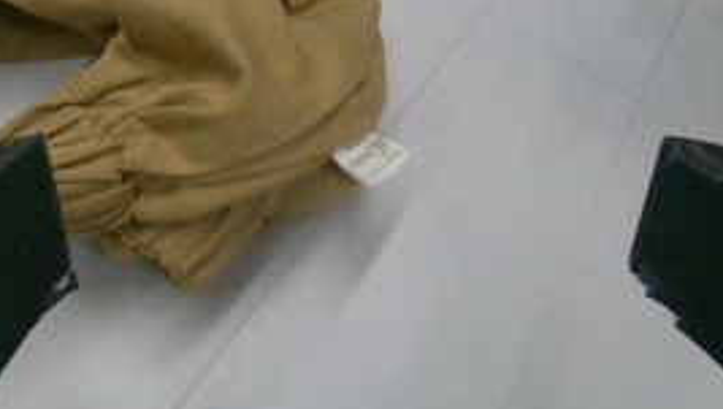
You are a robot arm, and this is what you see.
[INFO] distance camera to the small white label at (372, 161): 200 mm
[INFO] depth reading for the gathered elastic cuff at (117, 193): 161 mm
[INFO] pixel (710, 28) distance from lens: 356 mm
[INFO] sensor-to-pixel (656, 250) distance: 89 mm
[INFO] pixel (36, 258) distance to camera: 77 mm
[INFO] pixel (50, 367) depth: 177 mm
